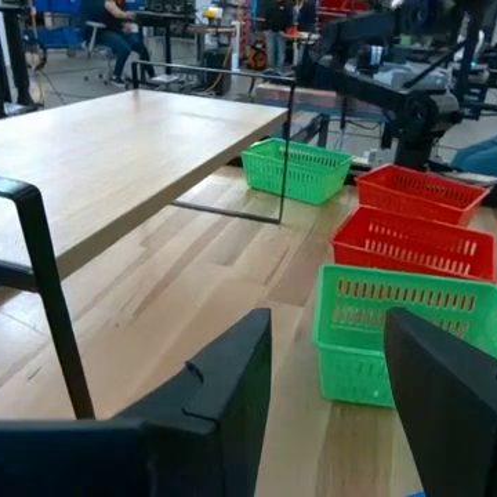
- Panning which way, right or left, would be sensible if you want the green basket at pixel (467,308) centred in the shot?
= right
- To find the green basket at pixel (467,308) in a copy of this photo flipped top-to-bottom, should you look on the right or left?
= right
